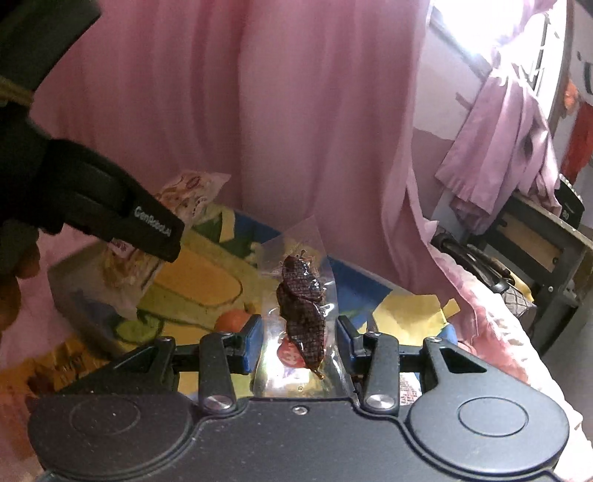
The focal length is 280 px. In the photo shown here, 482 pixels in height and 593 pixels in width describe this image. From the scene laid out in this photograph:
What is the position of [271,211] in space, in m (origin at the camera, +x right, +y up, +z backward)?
(-0.040, 0.065, -0.396)

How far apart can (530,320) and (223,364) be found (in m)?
0.61

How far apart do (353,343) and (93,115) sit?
0.39 m

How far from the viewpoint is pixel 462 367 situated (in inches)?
2.85

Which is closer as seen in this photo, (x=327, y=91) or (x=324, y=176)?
(x=327, y=91)

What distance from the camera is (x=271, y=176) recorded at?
0.37m

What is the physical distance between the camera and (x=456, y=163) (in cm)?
57.8

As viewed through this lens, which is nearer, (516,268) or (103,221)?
(103,221)

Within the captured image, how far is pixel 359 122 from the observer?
35.3 centimetres

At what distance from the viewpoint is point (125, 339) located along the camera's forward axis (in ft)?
0.55

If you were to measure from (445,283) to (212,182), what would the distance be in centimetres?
31.3

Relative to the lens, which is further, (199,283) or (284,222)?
(284,222)

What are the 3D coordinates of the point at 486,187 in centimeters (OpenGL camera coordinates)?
(44.3, 16.3, -53.2)

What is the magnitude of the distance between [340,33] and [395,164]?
20.5cm

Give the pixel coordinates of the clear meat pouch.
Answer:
[302, 308]

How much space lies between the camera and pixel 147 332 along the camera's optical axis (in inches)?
7.18

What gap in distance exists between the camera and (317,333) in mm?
129

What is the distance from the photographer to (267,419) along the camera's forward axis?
5.2cm
